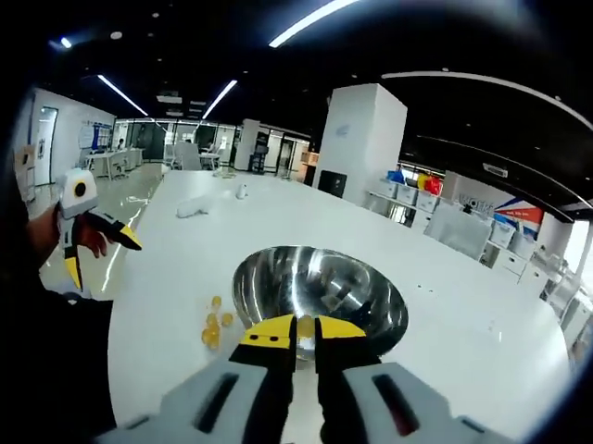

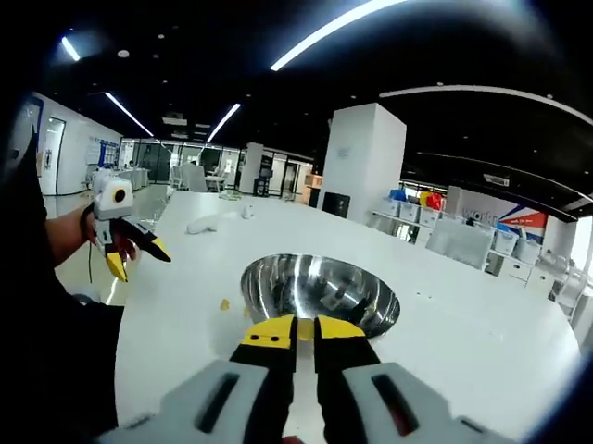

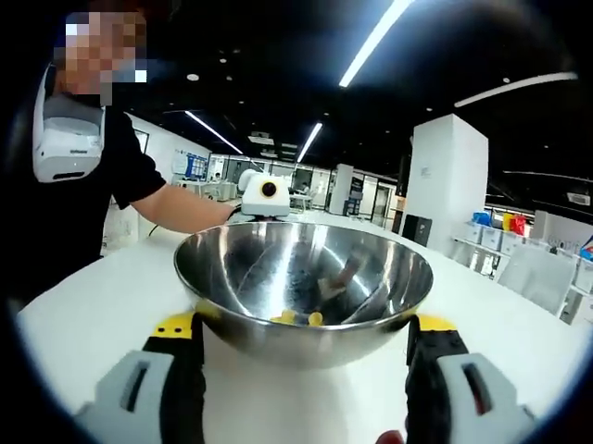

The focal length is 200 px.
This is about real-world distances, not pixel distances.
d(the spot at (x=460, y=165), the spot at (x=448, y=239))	43.1 inches
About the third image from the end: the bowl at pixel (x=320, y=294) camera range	10.0 inches
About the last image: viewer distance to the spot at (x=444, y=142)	85.6 inches
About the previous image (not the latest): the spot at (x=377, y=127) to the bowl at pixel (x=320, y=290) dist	126.1 inches
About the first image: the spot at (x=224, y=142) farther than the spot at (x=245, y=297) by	232.1 inches
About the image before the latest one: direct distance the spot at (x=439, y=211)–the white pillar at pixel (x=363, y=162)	56.0 inches
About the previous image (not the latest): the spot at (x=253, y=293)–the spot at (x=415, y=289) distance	17.2 inches
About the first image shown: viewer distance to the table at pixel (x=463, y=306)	13.3 inches
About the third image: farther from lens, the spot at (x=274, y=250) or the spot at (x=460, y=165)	the spot at (x=460, y=165)
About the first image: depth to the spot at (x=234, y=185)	44.7 inches
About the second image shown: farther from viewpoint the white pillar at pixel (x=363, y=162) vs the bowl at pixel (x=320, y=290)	the white pillar
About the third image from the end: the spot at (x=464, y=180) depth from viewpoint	226.0 inches
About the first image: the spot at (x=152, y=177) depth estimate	178.2 inches
